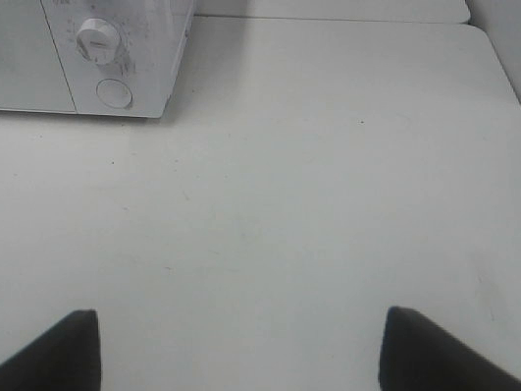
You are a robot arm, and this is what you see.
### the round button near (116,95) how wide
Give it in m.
I'd say 0.035 m.

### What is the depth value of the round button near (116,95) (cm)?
Roughly 50.5 cm.

